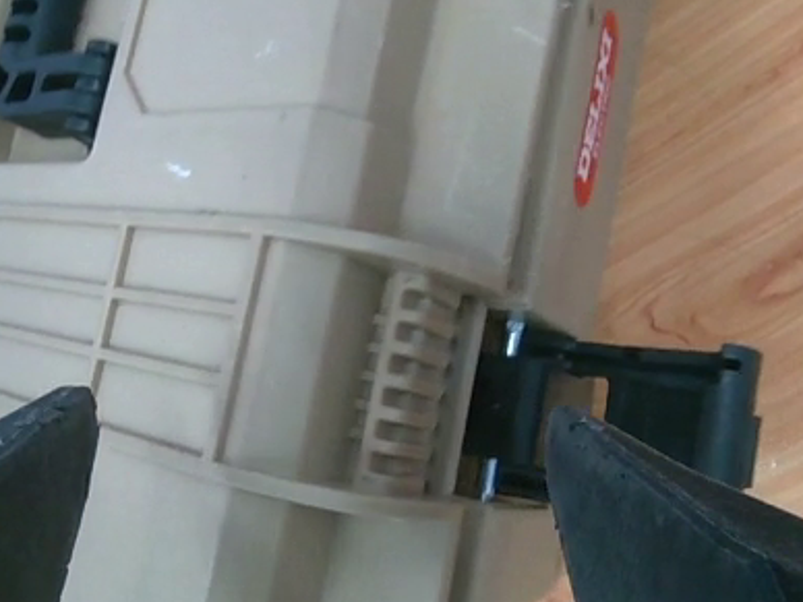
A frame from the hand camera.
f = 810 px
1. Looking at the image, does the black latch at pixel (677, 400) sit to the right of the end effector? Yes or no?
Yes.
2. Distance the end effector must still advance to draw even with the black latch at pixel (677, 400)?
About 38 mm.
